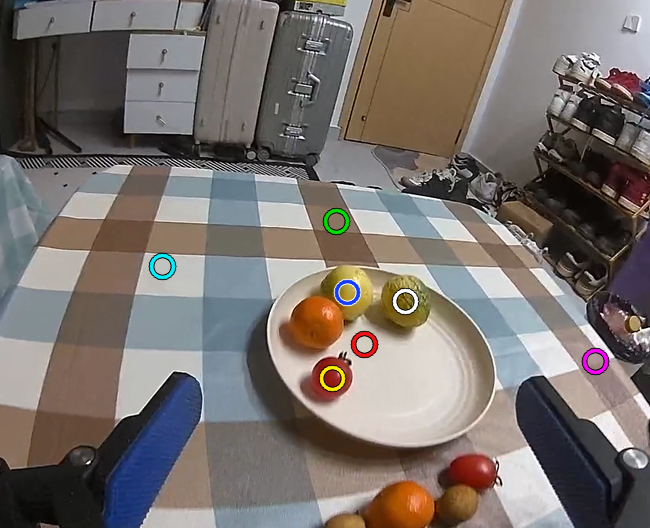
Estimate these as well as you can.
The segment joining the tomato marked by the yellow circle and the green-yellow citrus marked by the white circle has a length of 110 millimeters.
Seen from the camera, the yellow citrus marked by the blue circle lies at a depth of 323 millimeters.
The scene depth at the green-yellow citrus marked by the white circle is 334 millimeters.
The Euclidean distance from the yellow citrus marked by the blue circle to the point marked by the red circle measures 50 millimeters.
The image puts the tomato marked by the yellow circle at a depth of 263 millimeters.
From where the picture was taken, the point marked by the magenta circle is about 374 millimeters away.
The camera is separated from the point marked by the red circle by 331 millimeters.
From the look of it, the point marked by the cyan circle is 362 millimeters from the camera.
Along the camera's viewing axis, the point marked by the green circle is 511 millimeters out.
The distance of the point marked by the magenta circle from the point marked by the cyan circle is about 516 millimeters.
